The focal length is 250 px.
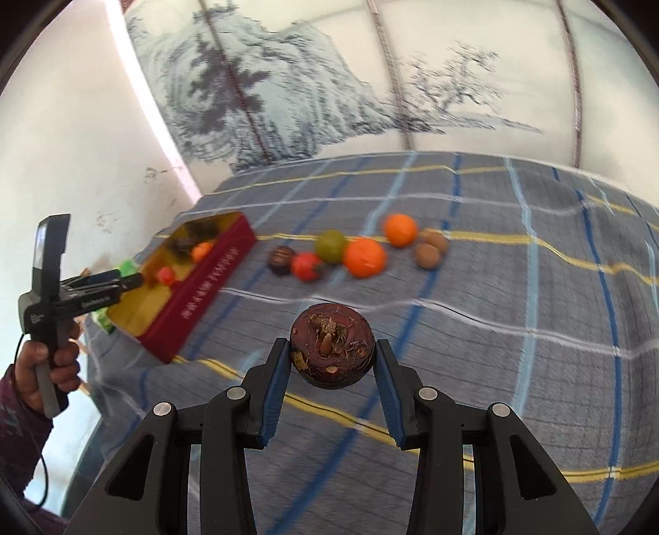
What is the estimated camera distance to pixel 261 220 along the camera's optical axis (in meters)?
0.428

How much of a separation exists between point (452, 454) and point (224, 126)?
104.0 centimetres

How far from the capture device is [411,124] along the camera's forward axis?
0.573 meters

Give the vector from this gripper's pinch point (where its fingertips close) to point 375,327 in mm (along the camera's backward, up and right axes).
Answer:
(-65, -2, 34)

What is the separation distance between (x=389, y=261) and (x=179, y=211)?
122.0 centimetres

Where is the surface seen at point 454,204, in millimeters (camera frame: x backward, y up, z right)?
(-304, 101, 167)

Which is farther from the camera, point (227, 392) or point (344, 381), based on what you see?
point (344, 381)

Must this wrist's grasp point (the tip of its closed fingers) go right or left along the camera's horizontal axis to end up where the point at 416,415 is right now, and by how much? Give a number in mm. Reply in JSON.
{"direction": "right", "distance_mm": 27}

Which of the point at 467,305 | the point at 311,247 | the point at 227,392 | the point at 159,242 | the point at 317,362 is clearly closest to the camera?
the point at 227,392

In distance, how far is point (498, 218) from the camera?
0.240 metres

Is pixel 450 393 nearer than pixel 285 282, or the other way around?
pixel 450 393

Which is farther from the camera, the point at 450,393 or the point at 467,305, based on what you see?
the point at 467,305

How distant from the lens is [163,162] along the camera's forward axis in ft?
3.098

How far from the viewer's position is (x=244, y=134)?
2.531 feet

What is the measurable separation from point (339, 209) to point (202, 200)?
0.539m

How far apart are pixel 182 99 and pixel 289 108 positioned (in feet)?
1.677

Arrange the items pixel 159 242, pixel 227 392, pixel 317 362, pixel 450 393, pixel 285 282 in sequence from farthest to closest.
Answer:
pixel 159 242 → pixel 285 282 → pixel 450 393 → pixel 317 362 → pixel 227 392

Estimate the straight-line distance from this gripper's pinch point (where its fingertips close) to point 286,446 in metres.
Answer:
0.085

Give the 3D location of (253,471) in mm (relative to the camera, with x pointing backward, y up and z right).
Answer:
(-126, -127, -51)

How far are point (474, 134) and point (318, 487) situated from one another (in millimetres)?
733

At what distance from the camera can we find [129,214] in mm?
858

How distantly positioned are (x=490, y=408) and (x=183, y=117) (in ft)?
3.984

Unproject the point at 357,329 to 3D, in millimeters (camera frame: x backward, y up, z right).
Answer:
(-111, -23, 12)

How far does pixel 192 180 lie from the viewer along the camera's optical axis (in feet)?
3.422

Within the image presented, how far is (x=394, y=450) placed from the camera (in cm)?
13.1

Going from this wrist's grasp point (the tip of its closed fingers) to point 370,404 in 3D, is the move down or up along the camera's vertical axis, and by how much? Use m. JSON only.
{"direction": "down", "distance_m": 0.051}

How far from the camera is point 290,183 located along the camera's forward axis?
0.534m
